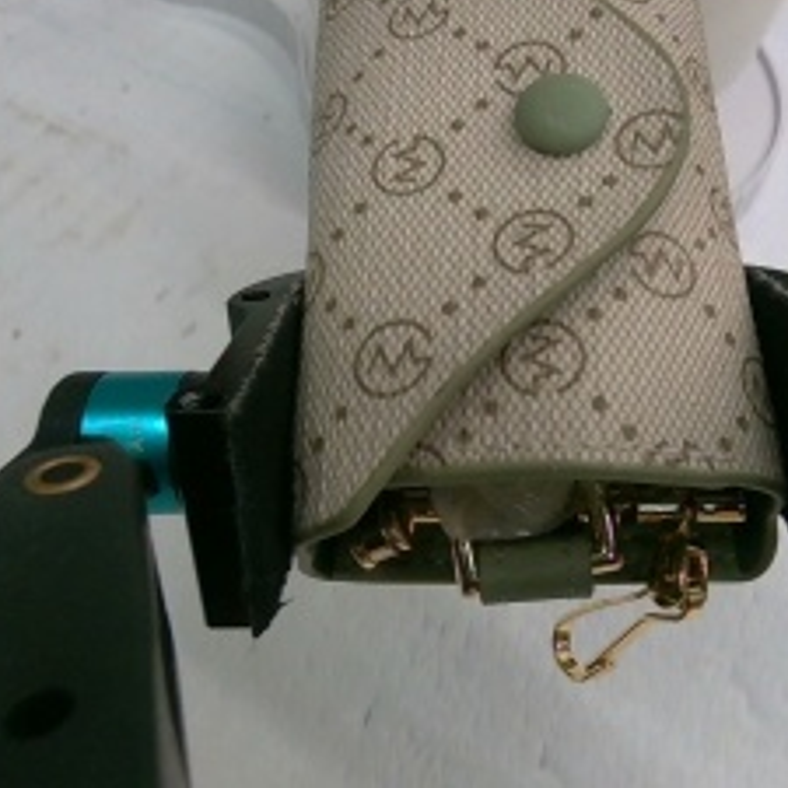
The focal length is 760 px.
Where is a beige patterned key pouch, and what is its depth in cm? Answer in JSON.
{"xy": [534, 397], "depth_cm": 8.9}
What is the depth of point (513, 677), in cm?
16.3
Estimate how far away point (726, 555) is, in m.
0.098
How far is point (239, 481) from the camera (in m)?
0.079
